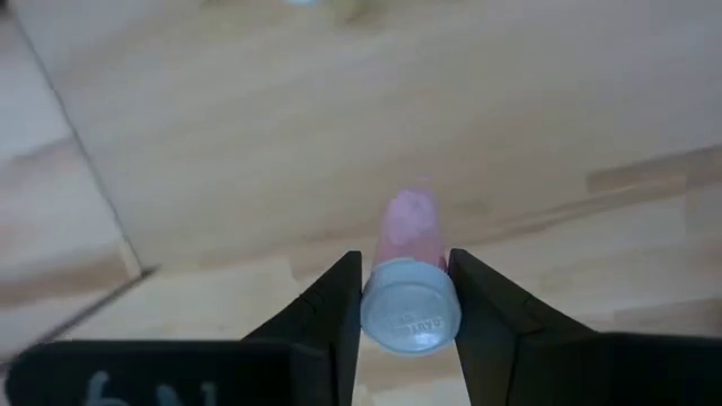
(1) Planning a pinch grasp on the white cap at (410, 302): how wide is it?
Options: 2.3 centimeters | 8.9 centimeters | 1.2 centimeters | 4.5 centimeters
Solution: 2.3 centimeters
